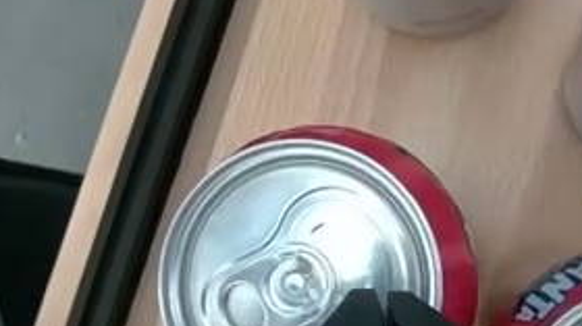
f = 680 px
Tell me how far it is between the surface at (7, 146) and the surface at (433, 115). 133.9 centimeters
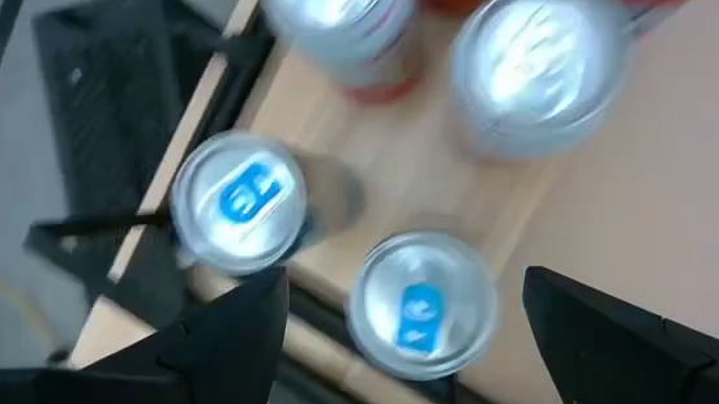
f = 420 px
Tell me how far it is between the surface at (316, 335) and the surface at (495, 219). 16.0 centimeters
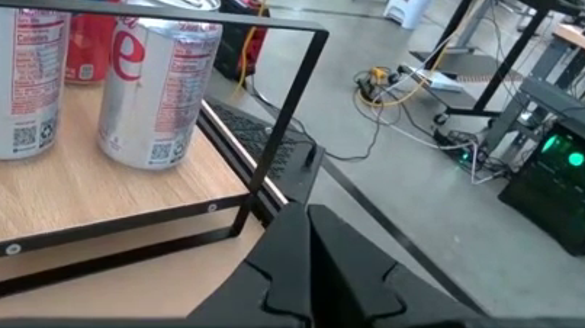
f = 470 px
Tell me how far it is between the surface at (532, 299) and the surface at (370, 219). 76.9 centimeters
